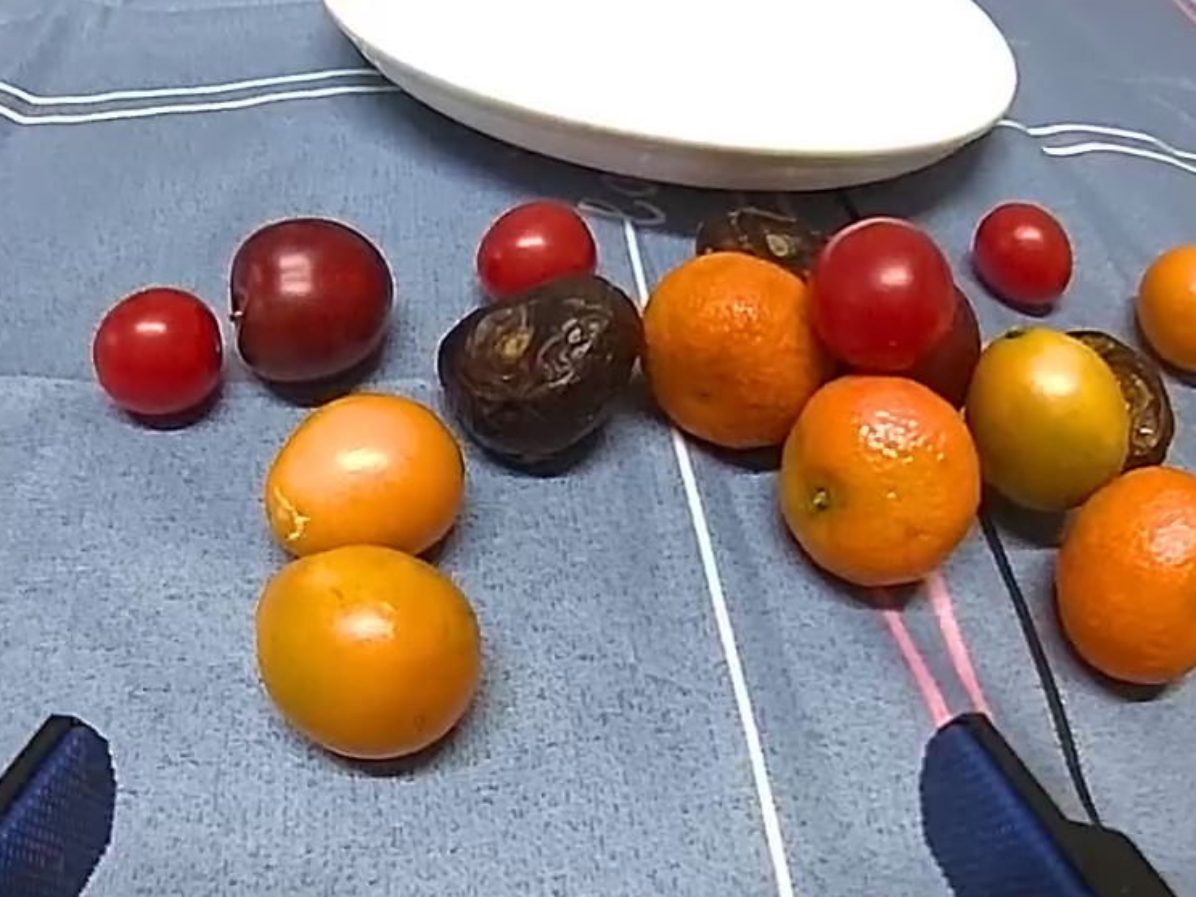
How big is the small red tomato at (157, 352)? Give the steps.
Physical span ≈ 3.0 cm
Opposite edges: (157, 288), (157, 417)
Span in pixels = 417 - 288 = 129 px
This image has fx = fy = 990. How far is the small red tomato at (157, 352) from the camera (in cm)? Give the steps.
Distance = focal length · physical span / span in pixels = 990 · 3.0 / 129 = 23.0 cm
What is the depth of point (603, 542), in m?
0.208
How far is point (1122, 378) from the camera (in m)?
0.215
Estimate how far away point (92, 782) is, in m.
0.104
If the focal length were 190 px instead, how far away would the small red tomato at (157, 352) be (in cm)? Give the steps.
Distance = focal length · physical span / span in pixels = 190 · 3.0 / 129 = 4.4 cm
